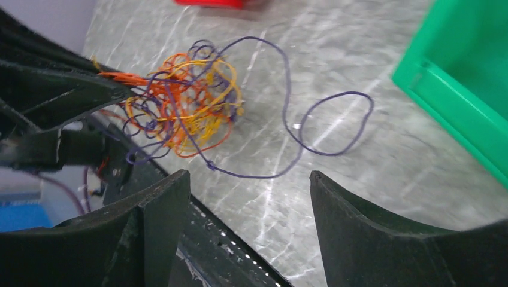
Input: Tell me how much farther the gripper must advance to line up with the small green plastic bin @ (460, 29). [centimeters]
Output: It's 6.1cm.
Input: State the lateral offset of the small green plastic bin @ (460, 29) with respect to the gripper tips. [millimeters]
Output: I'd say 120mm right.
